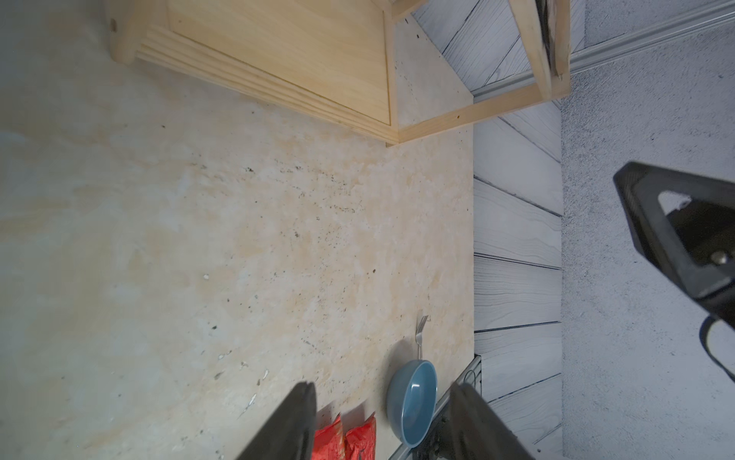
Question: Camera-to-blue bowl near (414, 401) range?
Answer: approx. 16.9 inches

Question: Camera-to-pixel (227, 383) range?
Answer: approx. 8.6 inches

Question: Camera-to-pixel (286, 402) range?
Answer: approx. 3.2 inches

Question: Camera-to-pixel (476, 311) range?
Answer: approx. 30.0 inches

